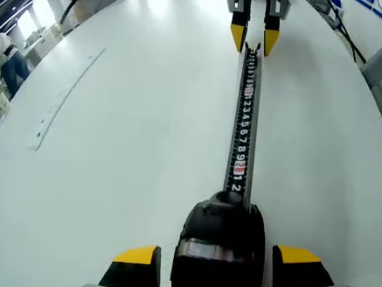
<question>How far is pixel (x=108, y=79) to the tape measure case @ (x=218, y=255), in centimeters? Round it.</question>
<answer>35 cm</answer>
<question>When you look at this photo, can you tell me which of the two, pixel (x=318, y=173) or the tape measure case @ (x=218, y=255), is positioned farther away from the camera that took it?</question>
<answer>pixel (x=318, y=173)</answer>
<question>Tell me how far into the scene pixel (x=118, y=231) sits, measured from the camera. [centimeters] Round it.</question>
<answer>17 cm</answer>
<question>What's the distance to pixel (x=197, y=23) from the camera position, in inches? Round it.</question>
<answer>15 in</answer>
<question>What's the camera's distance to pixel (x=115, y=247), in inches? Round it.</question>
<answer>6 in</answer>
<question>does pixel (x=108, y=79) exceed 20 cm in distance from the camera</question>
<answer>yes</answer>
